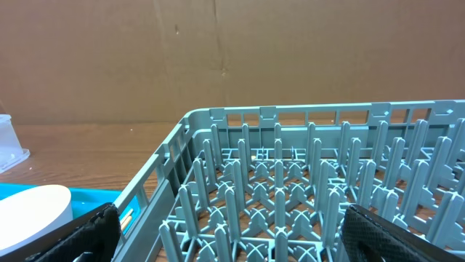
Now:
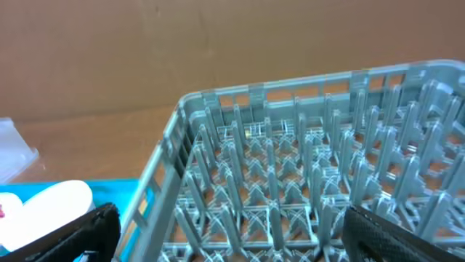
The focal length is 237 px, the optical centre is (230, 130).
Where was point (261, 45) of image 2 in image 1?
[276, 70]
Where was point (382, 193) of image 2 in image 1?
hidden
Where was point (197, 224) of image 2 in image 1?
[185, 252]
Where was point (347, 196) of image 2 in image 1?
hidden
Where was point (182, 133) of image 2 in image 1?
[182, 145]
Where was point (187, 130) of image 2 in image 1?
[188, 144]
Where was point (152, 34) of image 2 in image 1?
[168, 48]
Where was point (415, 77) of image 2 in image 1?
[442, 113]
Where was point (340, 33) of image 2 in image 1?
[358, 66]
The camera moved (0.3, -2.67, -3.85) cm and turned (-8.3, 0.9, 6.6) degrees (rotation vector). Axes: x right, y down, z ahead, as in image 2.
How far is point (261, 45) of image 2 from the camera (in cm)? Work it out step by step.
In image 1: (276, 70)
Lens distortion: small
With the camera's turn undone = (276, 70) rotated by (8.3, -0.9, -6.6) degrees = (265, 27)
Parallax in y = 27 - 45 = -18 px
Pixels from centre = 27 - 130 = -103 px
Depth = (focal length * move down - pixels from centre * move ahead) / parallax = (237 * (-2.67) - (-103) * (-3.85)) / (-18) = (-632.79 - 396.55) / (-18) = -1029.34 / (-18) = 57.2 cm
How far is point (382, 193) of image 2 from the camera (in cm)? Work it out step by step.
In image 1: hidden, so can't triangulate
Depth by eye ≈ 32.1 cm
